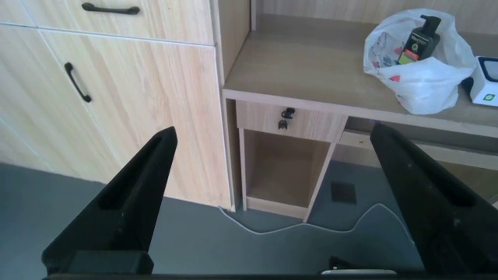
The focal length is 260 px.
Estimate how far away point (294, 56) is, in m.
0.74
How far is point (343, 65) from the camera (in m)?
0.71
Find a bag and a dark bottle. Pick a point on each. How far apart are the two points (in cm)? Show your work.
Bag: at (422, 81), depth: about 55.5 cm
Dark bottle: at (422, 41), depth: about 64.0 cm
Offset across the image: about 13.7 cm
Depth offset = 64.0 - 55.5 = 8.5 cm
Distance = sqrt(offset across the image^2 + depth offset^2) = sqrt(13.7^2 + 8.5^2) = 16.1 cm
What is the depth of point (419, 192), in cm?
9.3
